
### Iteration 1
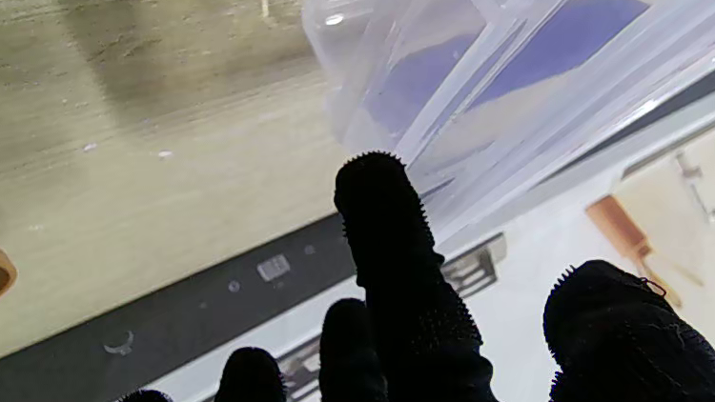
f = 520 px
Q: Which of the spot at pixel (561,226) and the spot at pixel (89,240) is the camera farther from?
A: the spot at pixel (561,226)
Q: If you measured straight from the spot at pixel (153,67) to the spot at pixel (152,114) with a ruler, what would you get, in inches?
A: 1.2 inches
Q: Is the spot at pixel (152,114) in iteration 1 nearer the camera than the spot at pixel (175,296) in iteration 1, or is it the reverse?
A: the spot at pixel (152,114) in iteration 1
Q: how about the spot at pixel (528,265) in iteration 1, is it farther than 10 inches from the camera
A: yes

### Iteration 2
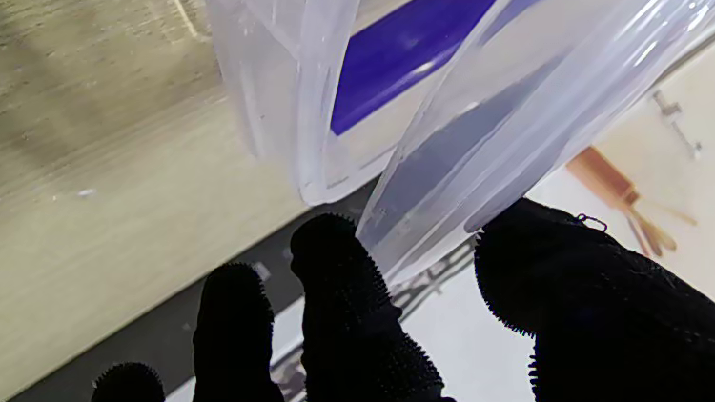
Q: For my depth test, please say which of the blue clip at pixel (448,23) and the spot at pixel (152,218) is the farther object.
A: the spot at pixel (152,218)
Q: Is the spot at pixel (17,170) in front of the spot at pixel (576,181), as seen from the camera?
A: yes
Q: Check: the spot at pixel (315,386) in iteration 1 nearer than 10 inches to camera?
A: no

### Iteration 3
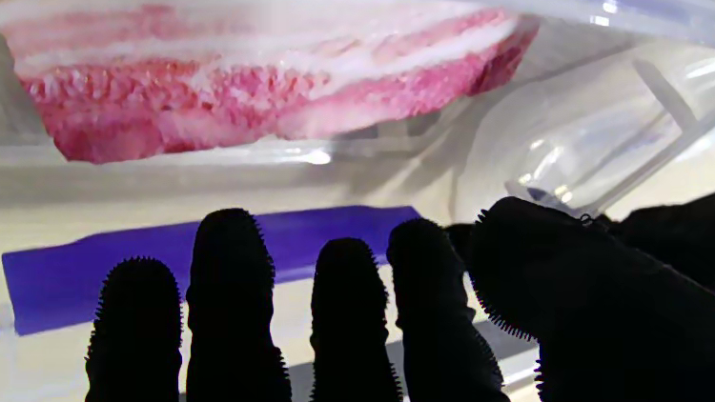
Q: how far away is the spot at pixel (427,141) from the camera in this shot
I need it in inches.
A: 9.2 inches
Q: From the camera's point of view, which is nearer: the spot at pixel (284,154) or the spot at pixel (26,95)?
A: the spot at pixel (26,95)
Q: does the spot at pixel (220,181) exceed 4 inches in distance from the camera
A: yes
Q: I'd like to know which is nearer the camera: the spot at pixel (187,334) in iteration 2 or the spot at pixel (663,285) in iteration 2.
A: the spot at pixel (663,285) in iteration 2
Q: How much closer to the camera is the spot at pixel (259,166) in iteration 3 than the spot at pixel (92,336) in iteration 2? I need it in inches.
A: 7.7 inches

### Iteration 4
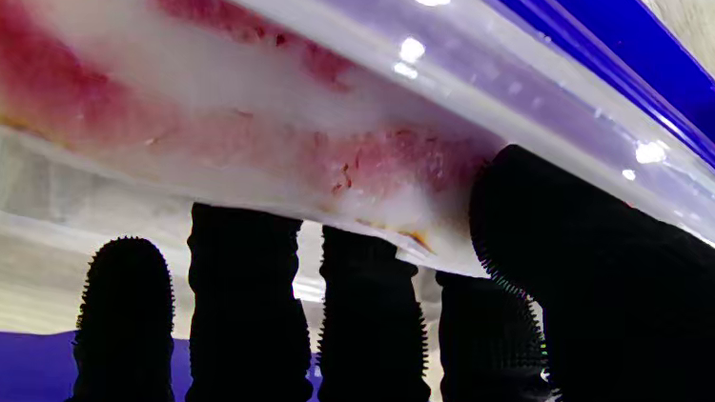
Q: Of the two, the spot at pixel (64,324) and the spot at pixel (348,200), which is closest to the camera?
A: the spot at pixel (348,200)
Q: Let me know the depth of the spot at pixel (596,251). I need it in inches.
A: 2.6 inches
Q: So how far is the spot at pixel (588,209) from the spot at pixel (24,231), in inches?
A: 5.6 inches
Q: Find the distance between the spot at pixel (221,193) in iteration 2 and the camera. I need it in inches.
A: 12.3 inches
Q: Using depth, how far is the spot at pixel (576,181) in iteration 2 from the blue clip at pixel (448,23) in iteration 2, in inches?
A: 18.8 inches
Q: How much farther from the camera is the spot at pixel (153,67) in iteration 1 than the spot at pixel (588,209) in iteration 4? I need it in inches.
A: 4.0 inches
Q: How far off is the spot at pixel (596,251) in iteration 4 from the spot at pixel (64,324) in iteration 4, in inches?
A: 6.9 inches
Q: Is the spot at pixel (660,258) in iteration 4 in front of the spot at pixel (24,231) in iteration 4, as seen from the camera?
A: yes
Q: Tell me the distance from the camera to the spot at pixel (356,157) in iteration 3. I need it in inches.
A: 8.8 inches
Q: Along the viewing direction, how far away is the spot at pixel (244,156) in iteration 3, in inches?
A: 7.7 inches
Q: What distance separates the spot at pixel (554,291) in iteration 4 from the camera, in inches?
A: 2.8 inches
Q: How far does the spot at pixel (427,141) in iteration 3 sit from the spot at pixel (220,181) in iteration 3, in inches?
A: 3.6 inches
